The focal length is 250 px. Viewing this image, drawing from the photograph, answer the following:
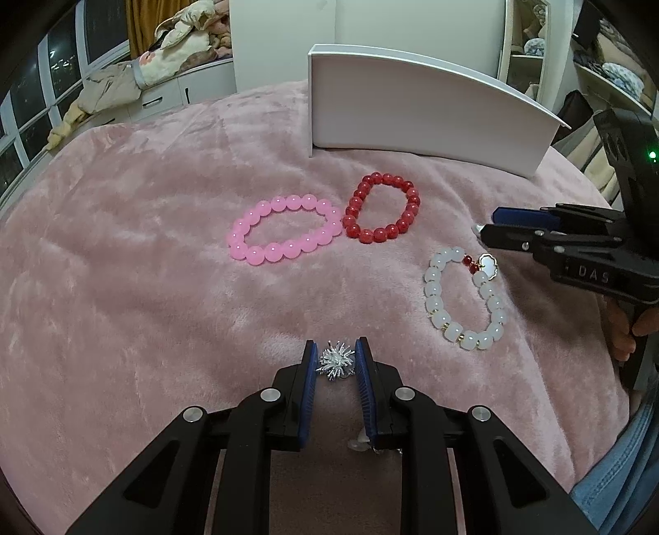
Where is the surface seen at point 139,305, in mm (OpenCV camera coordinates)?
(-123, 14, 127)

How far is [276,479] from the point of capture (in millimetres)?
86

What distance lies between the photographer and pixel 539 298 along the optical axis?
5.54 inches

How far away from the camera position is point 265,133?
0.237 metres

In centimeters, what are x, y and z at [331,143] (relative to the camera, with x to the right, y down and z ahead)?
(0.0, -13.4, 21.7)

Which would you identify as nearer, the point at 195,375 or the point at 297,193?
the point at 195,375

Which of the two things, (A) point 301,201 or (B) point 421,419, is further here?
(A) point 301,201

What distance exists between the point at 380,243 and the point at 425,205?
2.20 inches

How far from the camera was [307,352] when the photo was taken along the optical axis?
107 mm

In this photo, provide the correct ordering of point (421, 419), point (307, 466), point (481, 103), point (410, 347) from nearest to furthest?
1. point (421, 419)
2. point (307, 466)
3. point (410, 347)
4. point (481, 103)

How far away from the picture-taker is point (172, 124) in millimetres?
284

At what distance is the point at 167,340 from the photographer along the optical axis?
0.118 metres

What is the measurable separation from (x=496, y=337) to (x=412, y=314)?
0.056m

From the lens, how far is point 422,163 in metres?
0.212

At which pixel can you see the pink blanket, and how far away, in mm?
(123,268), 139 mm

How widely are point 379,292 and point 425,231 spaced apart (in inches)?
2.61

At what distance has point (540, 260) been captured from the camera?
0.376ft

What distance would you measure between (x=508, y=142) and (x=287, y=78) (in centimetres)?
90.1
